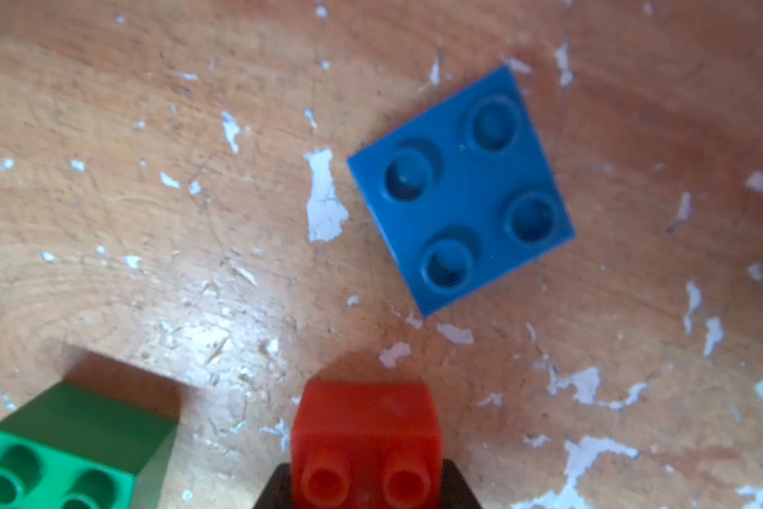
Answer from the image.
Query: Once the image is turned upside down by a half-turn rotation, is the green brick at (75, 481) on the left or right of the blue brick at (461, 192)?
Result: right
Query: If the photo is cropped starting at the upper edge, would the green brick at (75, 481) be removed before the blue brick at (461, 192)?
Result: no
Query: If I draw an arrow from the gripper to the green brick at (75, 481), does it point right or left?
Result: left
